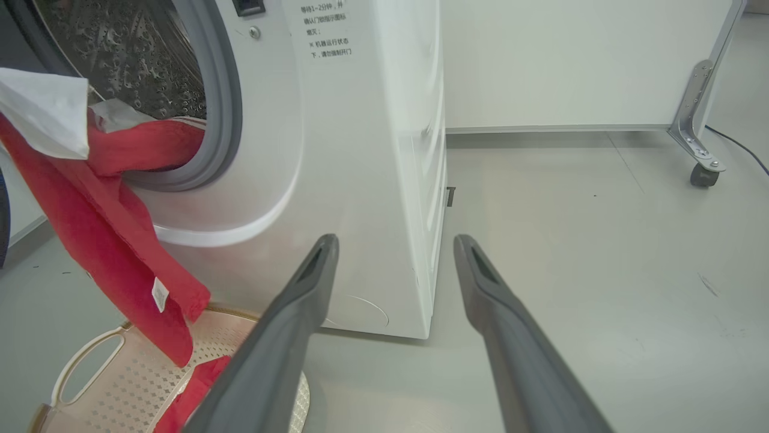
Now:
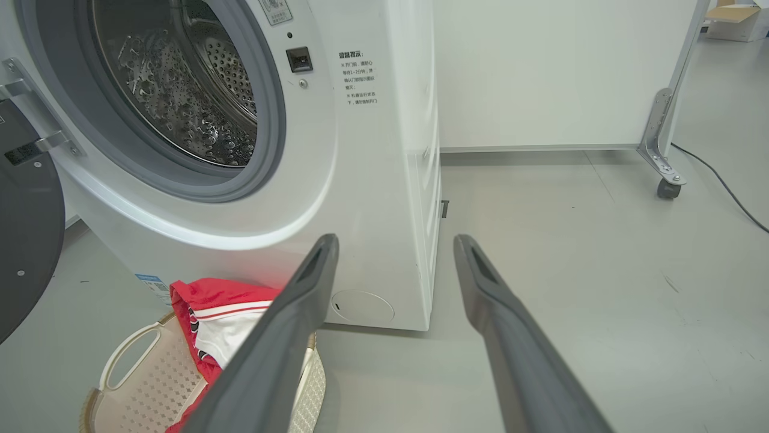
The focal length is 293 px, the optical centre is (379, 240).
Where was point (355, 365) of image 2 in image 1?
[345, 374]
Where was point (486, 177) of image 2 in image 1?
[497, 161]
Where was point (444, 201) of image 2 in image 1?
[450, 187]
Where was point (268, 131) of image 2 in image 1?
[219, 101]
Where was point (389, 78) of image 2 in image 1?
[368, 19]
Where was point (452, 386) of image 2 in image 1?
[454, 403]
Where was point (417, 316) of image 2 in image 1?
[415, 322]
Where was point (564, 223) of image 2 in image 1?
[585, 213]
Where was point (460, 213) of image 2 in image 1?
[466, 202]
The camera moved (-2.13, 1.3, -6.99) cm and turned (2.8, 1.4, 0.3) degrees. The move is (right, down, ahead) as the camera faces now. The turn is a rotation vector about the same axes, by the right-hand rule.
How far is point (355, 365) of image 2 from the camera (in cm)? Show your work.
Same point in image 1: (345, 374)
Lens distortion: small
With the camera's turn undone = (345, 374) rotated by (-2.8, -1.4, -0.3) degrees = (338, 392)
Parallax in y = 392 - 365 = 27 px
Pixels from centre = 392 - 240 = 152 px
Depth = (focal length · move down - pixels from centre · move ahead) / parallax = (293 · 1.3 - 152 · (-6.99)) / 27 = (380.9 - (-1062.48)) / 27 = 1443.38 / 27 = 53.5 cm
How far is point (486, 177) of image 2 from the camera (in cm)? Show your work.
Same point in image 1: (497, 161)
Lens distortion: small
With the camera's turn undone = (497, 161) rotated by (-2.8, -1.4, -0.3) degrees = (487, 176)
Parallax in x = 487 - 486 = 1 px, too small to triangulate
Depth by eye ≈ 95.0 cm
